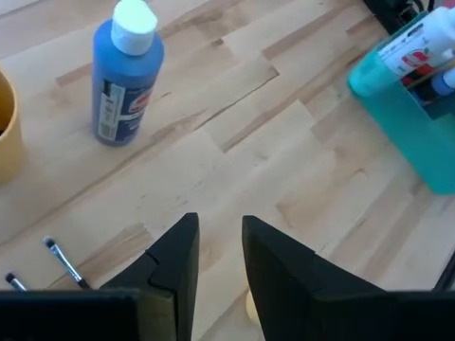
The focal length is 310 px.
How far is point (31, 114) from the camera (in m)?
0.312
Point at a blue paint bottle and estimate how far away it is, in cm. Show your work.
Position in the image: (124, 80)
Opposite edges: (92, 73), (157, 73)
Size in the image = 157 - 92 = 65 px
Actual size: about 5.0 cm
Depth = focal length * actual size / size in the image = 310 * 5.0 / 65 = 23.8 cm
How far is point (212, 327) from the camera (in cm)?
30.9
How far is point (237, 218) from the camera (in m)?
0.351
